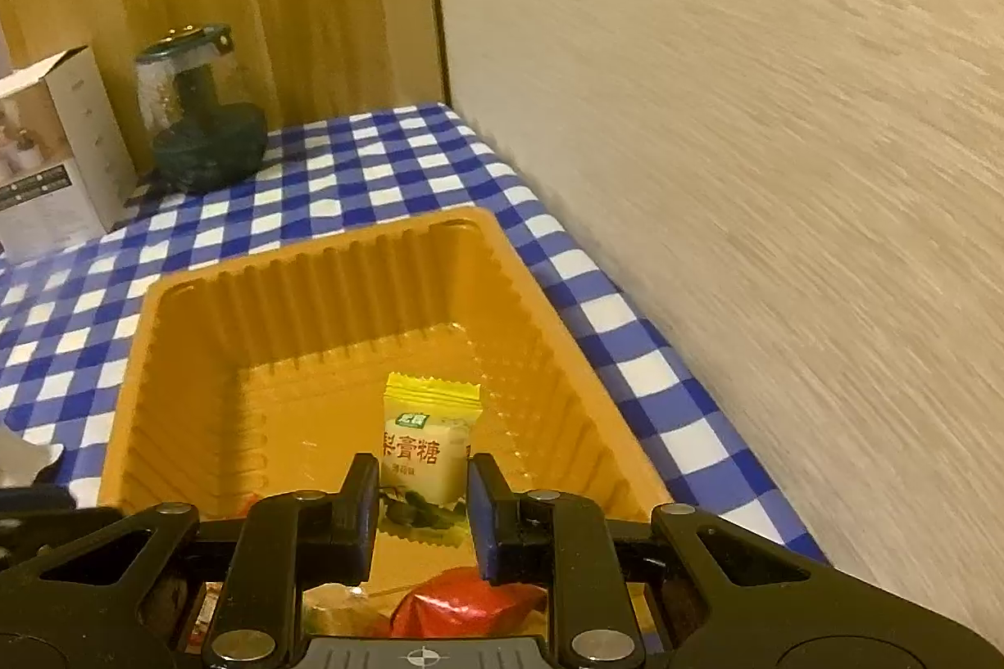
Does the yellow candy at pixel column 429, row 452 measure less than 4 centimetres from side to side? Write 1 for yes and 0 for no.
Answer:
1
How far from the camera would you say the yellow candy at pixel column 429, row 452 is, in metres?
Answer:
0.141
